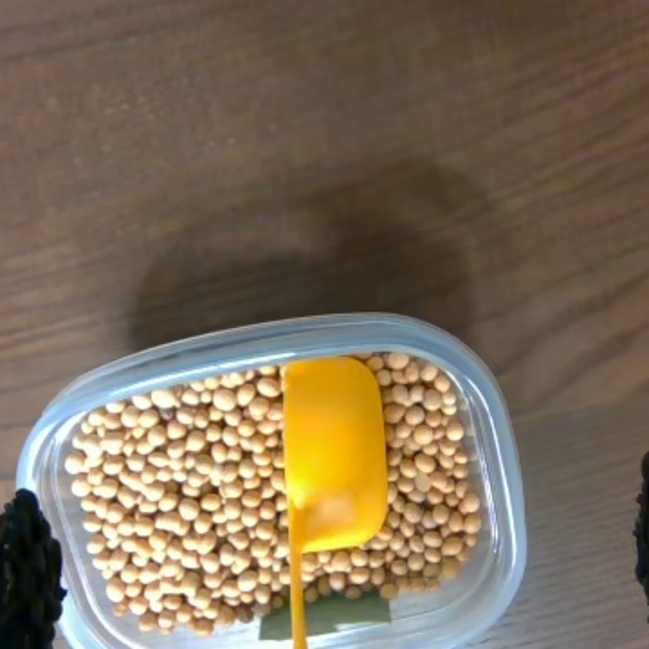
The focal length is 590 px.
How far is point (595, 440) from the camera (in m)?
0.261
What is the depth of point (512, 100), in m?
0.235
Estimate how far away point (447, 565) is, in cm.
20.7
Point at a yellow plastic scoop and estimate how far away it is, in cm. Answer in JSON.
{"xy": [332, 406], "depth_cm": 18.6}
